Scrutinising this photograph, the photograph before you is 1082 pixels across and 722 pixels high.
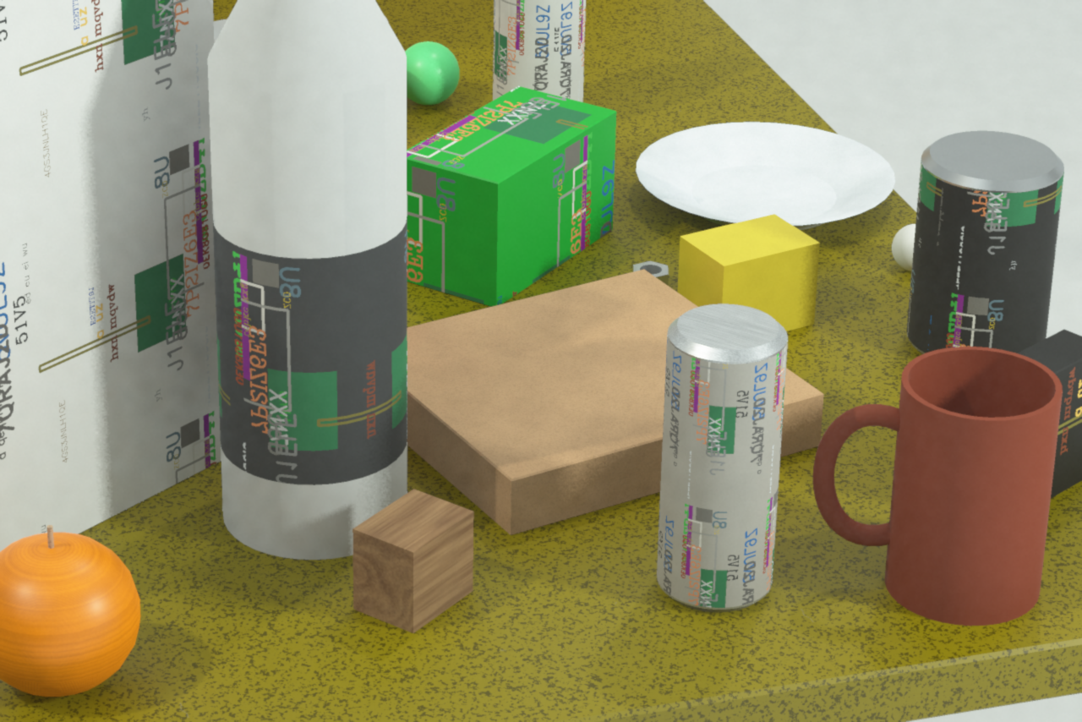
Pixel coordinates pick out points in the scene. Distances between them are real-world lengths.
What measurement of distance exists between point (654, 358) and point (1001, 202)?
0.640 feet

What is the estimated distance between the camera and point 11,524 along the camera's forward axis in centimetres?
136.2

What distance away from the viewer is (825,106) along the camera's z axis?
4178mm

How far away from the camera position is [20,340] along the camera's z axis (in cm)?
133.0

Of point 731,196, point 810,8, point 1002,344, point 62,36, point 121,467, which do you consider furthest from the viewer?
point 810,8

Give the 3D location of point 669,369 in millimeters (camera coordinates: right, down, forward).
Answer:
(57, 4, 1309)

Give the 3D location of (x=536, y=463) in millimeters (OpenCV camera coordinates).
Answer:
(-2, 49, 1407)

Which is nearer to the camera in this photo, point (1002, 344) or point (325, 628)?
point (325, 628)

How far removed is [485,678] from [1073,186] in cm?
277.1

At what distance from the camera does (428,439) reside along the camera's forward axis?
146.0 centimetres

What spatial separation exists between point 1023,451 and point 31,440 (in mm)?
447

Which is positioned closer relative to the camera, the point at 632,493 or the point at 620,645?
the point at 620,645

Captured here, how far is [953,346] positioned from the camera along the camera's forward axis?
5.119ft

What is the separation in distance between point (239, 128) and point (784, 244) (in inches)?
15.57

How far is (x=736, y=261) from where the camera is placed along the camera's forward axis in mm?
1569

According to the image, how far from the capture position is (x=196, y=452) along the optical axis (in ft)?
4.751

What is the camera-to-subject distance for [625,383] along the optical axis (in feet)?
4.860
